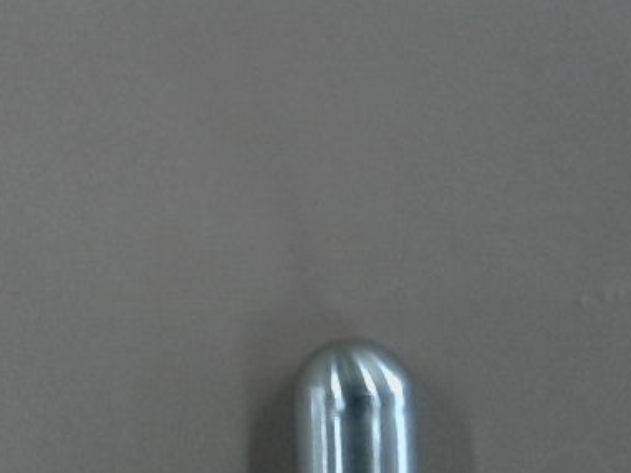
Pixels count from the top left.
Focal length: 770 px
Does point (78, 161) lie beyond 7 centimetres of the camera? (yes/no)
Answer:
Yes
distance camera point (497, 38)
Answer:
16.8 centimetres
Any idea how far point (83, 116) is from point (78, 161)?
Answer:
1.0 centimetres
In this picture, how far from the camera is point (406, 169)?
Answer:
16.7 centimetres
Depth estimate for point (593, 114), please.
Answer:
17.0 centimetres
